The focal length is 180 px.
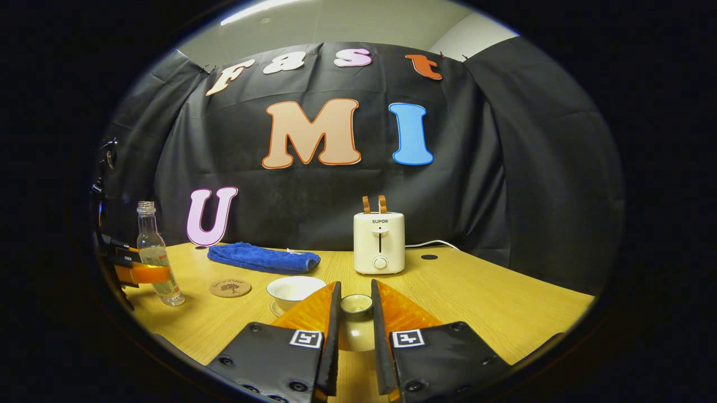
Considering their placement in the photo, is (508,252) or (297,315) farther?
(508,252)

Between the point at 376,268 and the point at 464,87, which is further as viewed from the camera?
the point at 464,87

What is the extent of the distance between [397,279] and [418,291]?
0.08 m

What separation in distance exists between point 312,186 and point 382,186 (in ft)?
0.88

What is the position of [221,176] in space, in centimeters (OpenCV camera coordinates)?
(-63.9, -15.4, 64.8)

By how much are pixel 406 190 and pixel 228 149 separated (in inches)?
32.14

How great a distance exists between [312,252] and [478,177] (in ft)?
2.54

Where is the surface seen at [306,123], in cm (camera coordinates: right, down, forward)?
(-20.3, -36.1, 60.5)

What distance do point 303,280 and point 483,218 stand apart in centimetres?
73.5

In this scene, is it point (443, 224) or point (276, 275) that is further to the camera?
point (443, 224)

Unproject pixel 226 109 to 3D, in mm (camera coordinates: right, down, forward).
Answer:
(-680, -560, 600)

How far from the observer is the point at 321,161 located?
63.9 cm

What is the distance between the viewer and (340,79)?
621 millimetres

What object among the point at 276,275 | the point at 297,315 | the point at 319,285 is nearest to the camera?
the point at 297,315

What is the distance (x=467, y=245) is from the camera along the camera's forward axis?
668 millimetres

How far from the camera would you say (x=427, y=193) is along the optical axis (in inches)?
25.89

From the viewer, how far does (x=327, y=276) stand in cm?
41.8

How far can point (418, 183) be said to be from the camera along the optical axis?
0.67 metres

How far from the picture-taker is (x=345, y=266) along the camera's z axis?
50.4 cm

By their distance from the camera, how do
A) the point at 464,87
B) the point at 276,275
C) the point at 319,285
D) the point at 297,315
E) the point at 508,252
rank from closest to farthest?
the point at 297,315 → the point at 319,285 → the point at 276,275 → the point at 508,252 → the point at 464,87

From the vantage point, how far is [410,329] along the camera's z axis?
0.214 feet

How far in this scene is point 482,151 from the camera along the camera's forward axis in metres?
0.62

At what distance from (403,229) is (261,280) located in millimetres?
376
